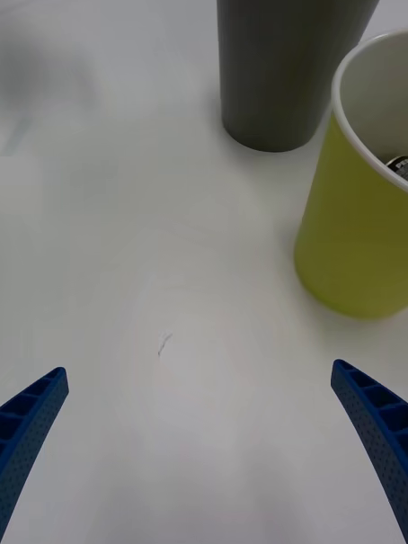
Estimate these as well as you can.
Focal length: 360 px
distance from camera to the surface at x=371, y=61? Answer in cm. It's about 30.4 centimetres away.
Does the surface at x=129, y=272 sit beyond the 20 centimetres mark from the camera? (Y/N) Y
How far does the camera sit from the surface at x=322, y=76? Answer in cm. Roughly 42.0 centimetres from the viewpoint.
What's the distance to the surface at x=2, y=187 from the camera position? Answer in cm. It's 46.0 centimetres away.
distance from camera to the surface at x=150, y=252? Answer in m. Roughly 0.439 metres.
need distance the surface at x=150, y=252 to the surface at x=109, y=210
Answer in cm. Roughly 8.4 centimetres in a straight line.
